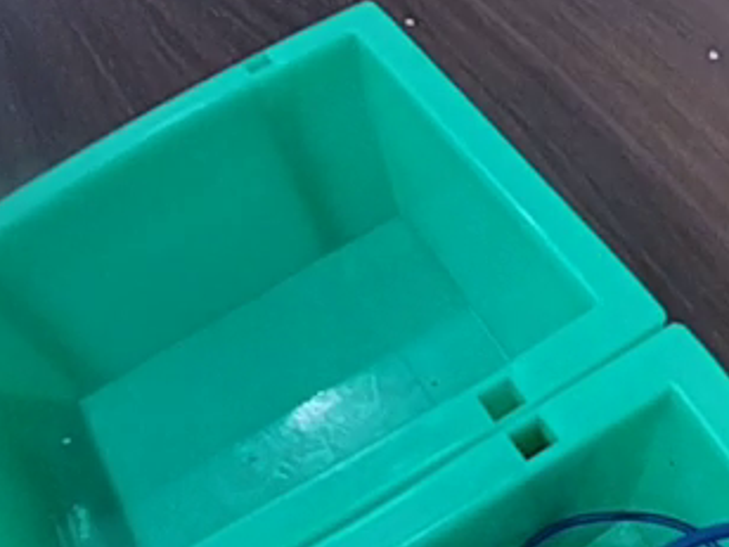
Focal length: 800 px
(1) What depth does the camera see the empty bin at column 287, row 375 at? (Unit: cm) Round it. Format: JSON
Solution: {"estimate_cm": 24}
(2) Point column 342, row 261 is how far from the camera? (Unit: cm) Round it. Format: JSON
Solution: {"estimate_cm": 25}
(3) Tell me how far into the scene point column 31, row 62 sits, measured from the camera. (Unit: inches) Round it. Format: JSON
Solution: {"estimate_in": 15}
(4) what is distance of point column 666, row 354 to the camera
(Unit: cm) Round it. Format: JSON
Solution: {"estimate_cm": 13}
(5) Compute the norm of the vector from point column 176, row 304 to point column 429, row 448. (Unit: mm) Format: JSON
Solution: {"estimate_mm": 126}
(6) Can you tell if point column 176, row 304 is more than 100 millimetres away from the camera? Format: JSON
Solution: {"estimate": true}
